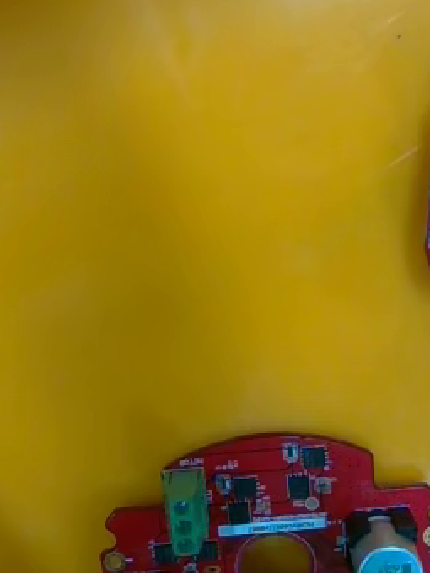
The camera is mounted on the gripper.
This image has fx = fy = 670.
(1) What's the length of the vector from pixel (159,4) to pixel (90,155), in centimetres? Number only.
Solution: 3.4
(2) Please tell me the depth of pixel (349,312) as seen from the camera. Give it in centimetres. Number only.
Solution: 15.5
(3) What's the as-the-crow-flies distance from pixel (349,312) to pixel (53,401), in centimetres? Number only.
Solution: 7.6
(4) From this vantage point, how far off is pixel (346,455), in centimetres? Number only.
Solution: 16.7
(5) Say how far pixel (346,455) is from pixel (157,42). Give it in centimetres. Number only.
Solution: 10.8
